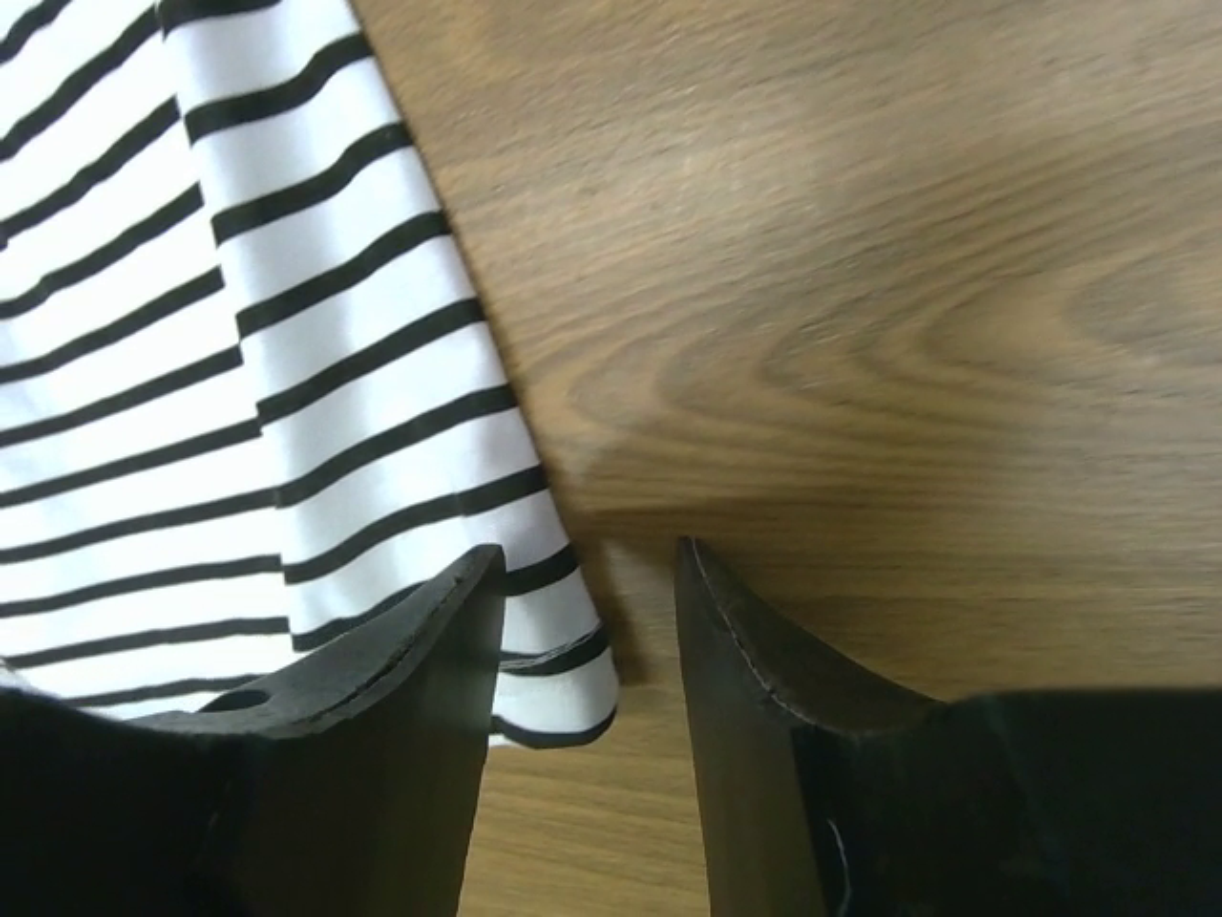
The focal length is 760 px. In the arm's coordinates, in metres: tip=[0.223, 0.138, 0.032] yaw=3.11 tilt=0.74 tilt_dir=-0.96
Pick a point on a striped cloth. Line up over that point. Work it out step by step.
Striped cloth: pixel (264, 495)
Going straight down, the gripper lands at: (617, 539)
Error right in the picture ≈ -0.092 m
Error up in the picture ≈ 0.000 m
Picture right, in the arm's axes = (cos(yaw), sin(yaw)) = (cos(3.11), sin(3.11)) = (-1.000, 0.032)
Picture up, in the arm's axes = (-sin(yaw), cos(yaw)) = (-0.032, -1.000)
Move = error right * picture right + error up * picture up = -0.092 * (-1.000, 0.032) + 0.000 * (-0.032, -1.000) = (0.092, -0.003) m
New position = tip + move = (0.223, 0.138) + (0.092, -0.003) = (0.315, 0.135) m
Distance to move = sqrt(0.092^2 + (-0.003)^2) = 0.092 m
Already lined up (within 0.02 m)? 0.092 >= 0.02, so no
